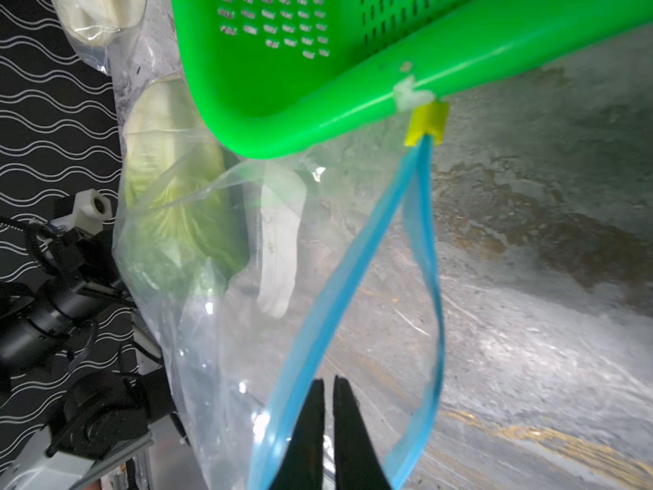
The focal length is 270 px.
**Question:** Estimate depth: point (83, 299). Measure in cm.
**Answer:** 28.6 cm

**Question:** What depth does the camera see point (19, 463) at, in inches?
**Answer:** 12.0 in

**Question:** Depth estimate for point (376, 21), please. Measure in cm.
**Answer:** 16.0 cm

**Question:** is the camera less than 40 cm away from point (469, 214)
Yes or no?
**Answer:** Yes

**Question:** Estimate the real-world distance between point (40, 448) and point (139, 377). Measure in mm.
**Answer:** 107 mm

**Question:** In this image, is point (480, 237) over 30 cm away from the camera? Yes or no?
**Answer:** No

